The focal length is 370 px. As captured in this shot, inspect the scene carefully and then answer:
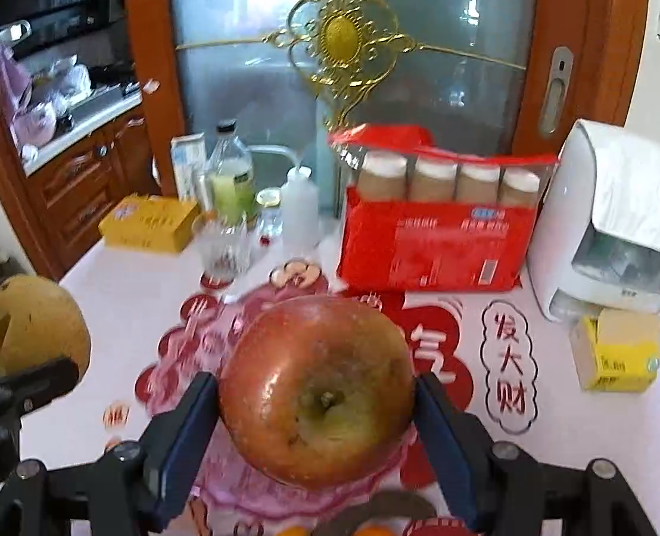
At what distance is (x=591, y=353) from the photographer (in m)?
0.39

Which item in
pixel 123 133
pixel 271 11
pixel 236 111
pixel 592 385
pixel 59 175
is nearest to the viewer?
pixel 592 385

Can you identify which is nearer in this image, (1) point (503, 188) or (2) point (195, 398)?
(2) point (195, 398)

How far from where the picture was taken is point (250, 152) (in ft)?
2.09

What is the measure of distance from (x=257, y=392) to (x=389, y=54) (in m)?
0.56

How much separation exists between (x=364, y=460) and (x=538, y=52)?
59.2 cm

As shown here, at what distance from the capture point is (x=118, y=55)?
172.1cm

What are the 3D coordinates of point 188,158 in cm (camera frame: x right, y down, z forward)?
(-26.7, -21.1, 63.4)

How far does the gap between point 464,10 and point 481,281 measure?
16.60 inches

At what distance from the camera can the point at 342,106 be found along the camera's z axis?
0.57m

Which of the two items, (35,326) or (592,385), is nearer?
(35,326)

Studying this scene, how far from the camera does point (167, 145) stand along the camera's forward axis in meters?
0.65

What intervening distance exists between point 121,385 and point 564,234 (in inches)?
24.58

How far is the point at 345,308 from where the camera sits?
106mm

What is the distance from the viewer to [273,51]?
0.53 metres

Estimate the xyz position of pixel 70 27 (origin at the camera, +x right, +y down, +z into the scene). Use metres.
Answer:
(-1.413, -1.368, 1.295)

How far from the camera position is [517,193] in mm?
442

